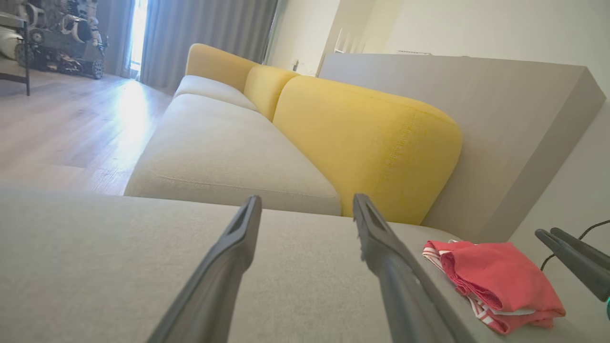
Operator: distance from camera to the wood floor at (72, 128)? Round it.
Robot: It's about 123 cm away.
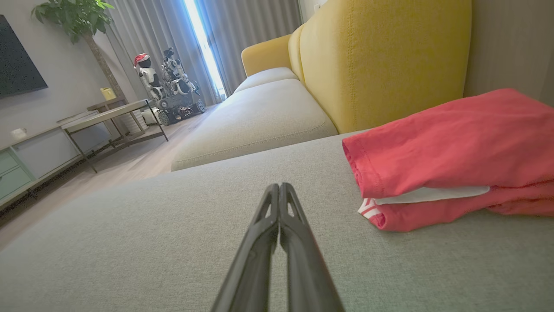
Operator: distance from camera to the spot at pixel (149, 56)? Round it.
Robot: It's about 329 cm away.
